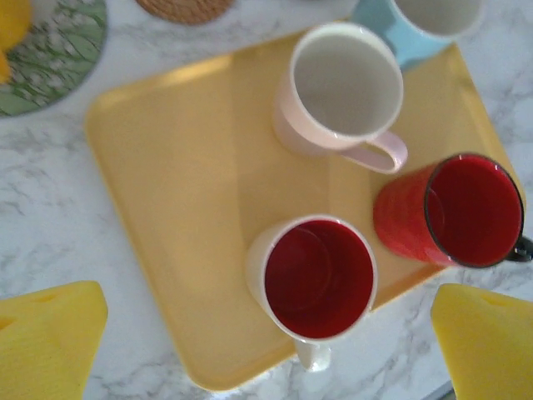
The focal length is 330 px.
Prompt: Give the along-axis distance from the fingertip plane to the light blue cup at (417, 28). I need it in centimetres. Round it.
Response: Still 19 centimetres.

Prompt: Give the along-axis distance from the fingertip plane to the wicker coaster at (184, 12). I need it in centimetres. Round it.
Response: Still 28 centimetres.

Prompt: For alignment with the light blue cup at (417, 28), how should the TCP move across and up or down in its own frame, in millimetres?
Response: It's 104 millimetres to the right and 65 millimetres up in the gripper's frame.

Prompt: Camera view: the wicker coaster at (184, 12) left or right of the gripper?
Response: Left for the wicker coaster at (184, 12).

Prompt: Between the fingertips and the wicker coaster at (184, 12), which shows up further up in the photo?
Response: In the photo, the wicker coaster at (184, 12) appears further up.

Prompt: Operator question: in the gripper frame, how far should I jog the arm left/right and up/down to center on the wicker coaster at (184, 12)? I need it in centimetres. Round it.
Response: To line the gripper up with the wicker coaster at (184, 12) in its own frame, it should move 8 centimetres to the left and 8 centimetres up.

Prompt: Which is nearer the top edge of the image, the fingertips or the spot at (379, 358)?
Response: The fingertips are closer to the top edge than the spot at (379, 358).

